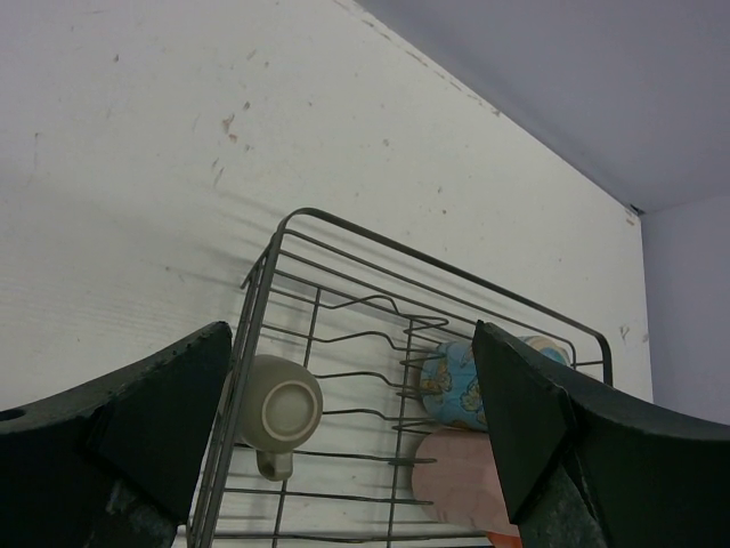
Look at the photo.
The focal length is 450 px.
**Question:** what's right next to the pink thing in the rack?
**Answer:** the blue patterned item is right next to the pink one.

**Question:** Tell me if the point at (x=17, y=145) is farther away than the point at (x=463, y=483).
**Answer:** No.

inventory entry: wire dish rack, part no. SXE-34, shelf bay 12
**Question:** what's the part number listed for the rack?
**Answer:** SXE-34

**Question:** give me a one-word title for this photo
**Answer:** rack

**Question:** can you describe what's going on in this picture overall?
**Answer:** a dark wire rack sits on a scuffed white surface, with a greenish-grey mug lying on its side on the left and a patterned blue item and a pink item on the right. two dark gripper fingers poke in from the lower left and lower right. the light is dim, and there's a plain greyish-purple surface in the upper right.

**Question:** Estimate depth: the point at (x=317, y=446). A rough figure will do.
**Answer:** Looks like 39cm.

